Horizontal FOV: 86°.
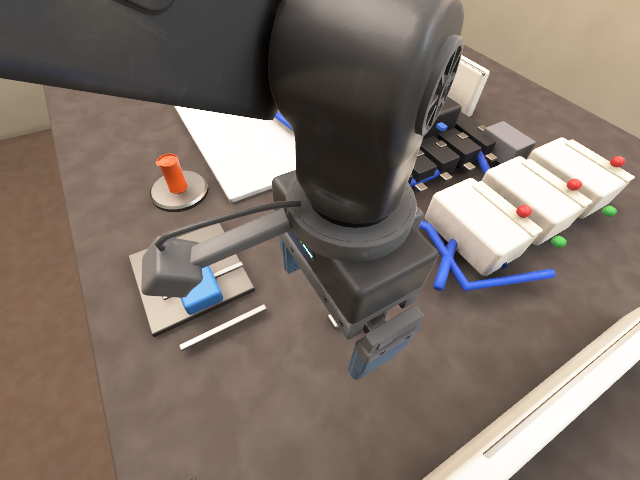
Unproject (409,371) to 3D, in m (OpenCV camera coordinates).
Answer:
(0.125, 0.184, 0.477)

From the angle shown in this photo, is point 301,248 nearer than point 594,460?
Yes

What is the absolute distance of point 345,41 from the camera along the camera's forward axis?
105 mm

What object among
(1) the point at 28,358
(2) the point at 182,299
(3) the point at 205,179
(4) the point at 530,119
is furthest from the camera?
(1) the point at 28,358

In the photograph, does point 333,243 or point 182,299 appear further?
point 182,299

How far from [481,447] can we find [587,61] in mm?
1683

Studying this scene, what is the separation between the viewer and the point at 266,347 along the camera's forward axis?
49.1cm

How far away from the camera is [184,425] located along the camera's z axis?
426 millimetres

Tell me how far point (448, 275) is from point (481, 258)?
0.206ft

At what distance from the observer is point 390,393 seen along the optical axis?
0.458m

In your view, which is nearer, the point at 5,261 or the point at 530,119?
the point at 530,119

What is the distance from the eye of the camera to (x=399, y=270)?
169mm

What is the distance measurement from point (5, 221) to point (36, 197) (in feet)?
0.543

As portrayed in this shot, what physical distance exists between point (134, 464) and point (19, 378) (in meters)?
1.083

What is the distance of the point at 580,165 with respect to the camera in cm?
63.9

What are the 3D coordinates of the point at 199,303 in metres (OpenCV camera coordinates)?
(-0.173, 0.091, 0.490)

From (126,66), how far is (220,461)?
0.448m

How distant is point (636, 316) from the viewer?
1.424 ft

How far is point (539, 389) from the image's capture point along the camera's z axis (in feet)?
1.380

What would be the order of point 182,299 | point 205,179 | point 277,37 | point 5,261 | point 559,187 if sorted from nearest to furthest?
point 277,37 < point 182,299 < point 559,187 < point 205,179 < point 5,261

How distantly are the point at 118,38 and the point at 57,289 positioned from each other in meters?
1.612

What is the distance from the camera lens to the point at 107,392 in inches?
17.57

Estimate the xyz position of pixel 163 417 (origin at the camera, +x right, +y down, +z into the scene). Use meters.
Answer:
(-0.198, 0.224, 0.431)
